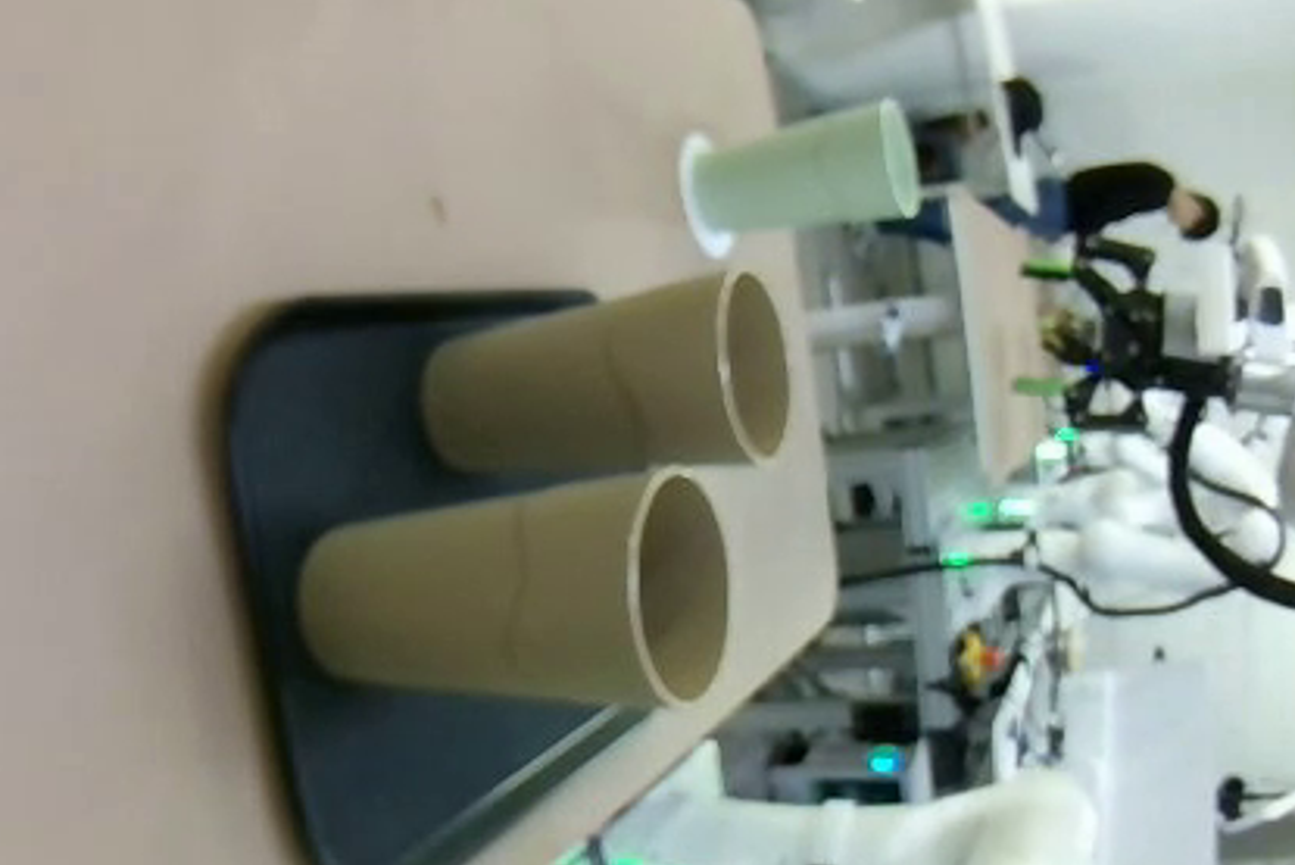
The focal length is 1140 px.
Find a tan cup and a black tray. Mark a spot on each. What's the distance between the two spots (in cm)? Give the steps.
Tan cup: pixel (575, 591), depth ≈ 37.2 cm
Black tray: pixel (400, 779), depth ≈ 50.1 cm
Difference across the image ≈ 12.2 cm
Depth difference = 50.1 - 37.2 = 12.9 cm
Total distance = sqrt(difference across the image^2 + depth difference^2) = sqrt(12.2^2 + 12.9^2) = 17.8 cm
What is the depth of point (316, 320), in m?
0.463
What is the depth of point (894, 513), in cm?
241.4
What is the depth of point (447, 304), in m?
0.538
